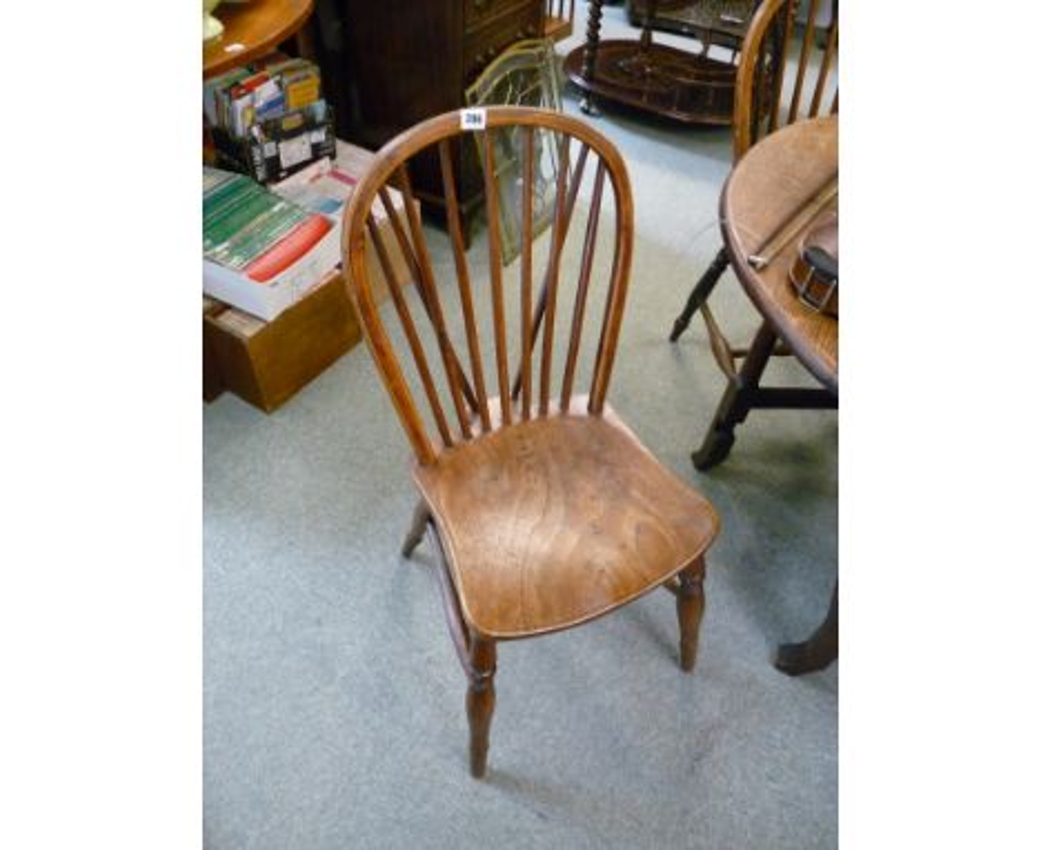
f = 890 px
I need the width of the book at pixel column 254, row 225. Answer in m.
0.20
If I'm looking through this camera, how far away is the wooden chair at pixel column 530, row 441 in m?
1.17
